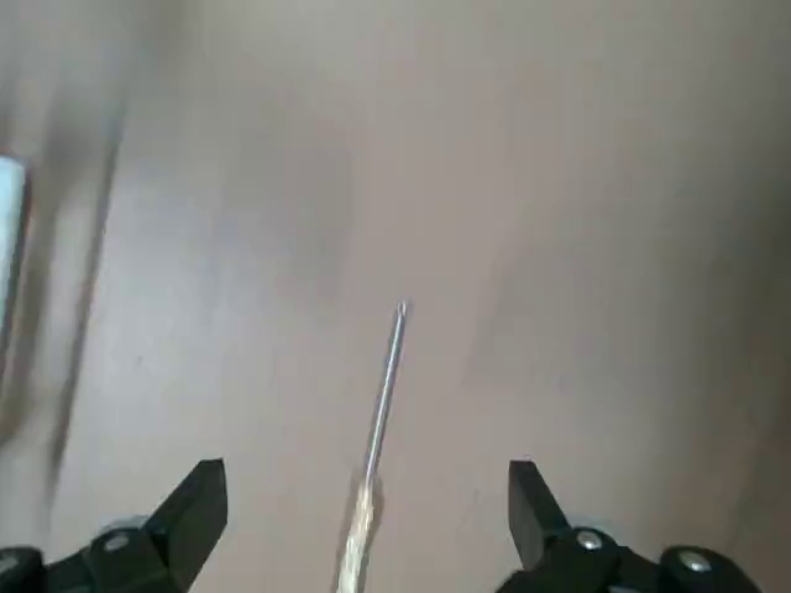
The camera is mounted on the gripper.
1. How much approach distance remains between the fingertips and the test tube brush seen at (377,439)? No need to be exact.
11 cm from the fingertips.
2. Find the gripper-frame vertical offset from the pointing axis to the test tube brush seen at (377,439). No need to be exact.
Go 4 cm down.
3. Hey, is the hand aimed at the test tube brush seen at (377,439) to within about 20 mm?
no
